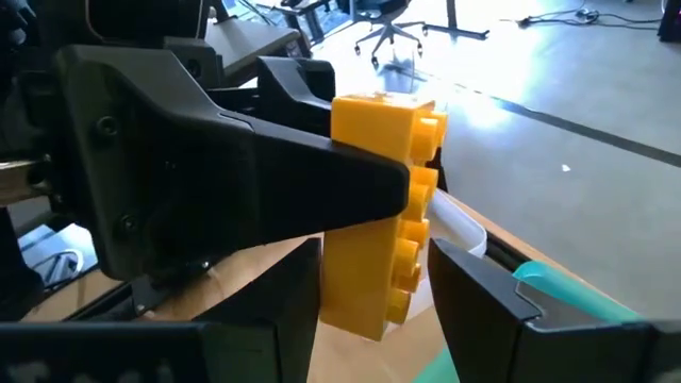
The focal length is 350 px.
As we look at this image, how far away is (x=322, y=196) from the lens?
85 mm

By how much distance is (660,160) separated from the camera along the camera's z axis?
1.471 metres

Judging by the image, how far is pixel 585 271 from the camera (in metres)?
1.224

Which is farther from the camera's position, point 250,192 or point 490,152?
point 490,152

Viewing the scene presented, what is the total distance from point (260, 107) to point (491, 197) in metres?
1.626

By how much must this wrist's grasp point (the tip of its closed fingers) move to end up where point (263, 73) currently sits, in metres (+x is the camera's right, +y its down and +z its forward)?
(-0.039, -0.059, 0.007)

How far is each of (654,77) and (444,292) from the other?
2.517 metres

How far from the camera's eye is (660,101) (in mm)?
1728

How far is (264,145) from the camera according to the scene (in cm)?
7.9

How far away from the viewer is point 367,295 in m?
0.100

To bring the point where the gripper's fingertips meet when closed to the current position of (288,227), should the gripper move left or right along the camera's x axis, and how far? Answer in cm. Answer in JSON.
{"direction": "left", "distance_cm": 2.5}

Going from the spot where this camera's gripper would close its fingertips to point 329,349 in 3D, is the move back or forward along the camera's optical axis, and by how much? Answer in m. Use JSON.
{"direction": "forward", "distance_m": 0.296}

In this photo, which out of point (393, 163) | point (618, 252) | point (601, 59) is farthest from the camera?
point (601, 59)

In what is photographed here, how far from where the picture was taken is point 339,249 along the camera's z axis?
0.097 m

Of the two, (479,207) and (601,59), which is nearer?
(479,207)

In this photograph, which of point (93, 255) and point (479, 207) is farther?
point (479, 207)

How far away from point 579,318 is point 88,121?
4.16 inches

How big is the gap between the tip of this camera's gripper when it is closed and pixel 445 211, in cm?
38.0

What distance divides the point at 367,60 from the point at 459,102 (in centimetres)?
114.9

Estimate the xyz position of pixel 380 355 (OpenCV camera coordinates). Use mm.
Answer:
(37, 182, 384)

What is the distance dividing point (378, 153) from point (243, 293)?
45mm

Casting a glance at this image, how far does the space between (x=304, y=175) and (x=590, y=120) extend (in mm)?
2132

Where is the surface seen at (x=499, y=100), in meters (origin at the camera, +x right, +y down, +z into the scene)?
(0.937, -0.569, 2.119)

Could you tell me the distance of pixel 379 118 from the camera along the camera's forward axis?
8.4 cm

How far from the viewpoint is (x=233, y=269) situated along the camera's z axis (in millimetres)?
542

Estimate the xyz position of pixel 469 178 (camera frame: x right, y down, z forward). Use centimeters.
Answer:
(61.0, -7.4, 172.0)

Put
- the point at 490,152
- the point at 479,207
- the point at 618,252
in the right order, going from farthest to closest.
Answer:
1. the point at 490,152
2. the point at 479,207
3. the point at 618,252
